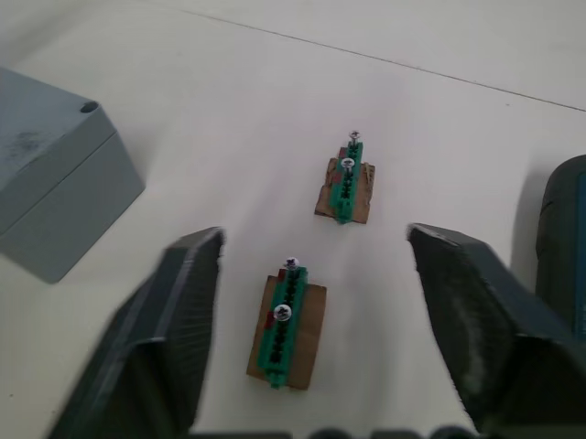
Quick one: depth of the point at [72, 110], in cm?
14.7 centimeters from the camera.
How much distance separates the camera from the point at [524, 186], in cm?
Around 18.2 centimeters.
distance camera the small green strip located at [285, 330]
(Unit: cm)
Estimated at 13.3 centimeters.
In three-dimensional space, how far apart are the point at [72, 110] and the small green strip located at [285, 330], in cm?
Roughly 12.4 centimeters.
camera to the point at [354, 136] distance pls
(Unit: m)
It's about 0.189 meters away.
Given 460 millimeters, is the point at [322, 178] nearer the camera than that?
yes
